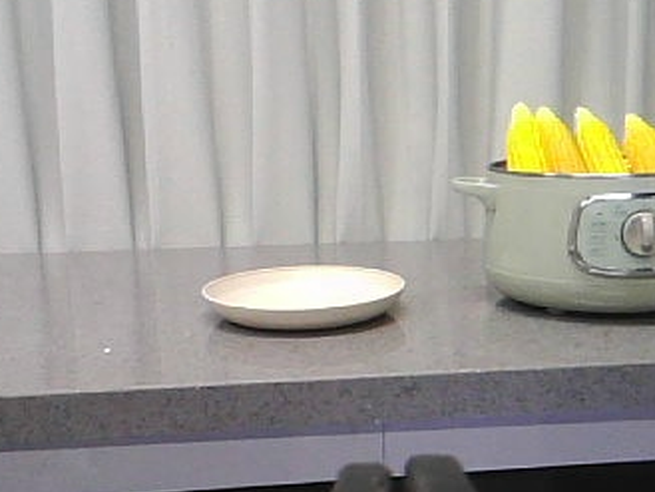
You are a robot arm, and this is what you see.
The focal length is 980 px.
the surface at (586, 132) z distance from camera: 103.1cm
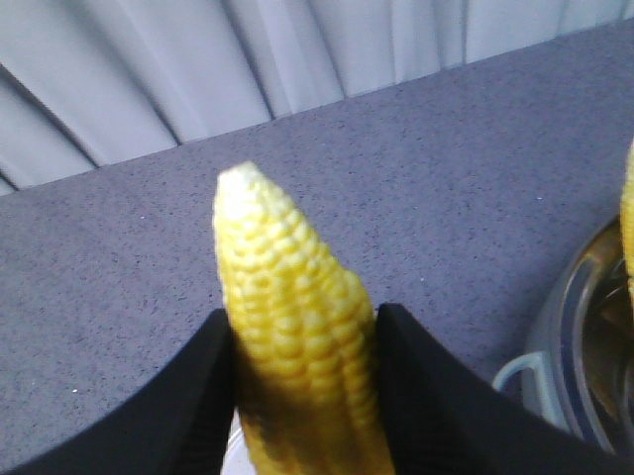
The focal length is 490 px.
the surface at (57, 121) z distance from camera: 59.5cm
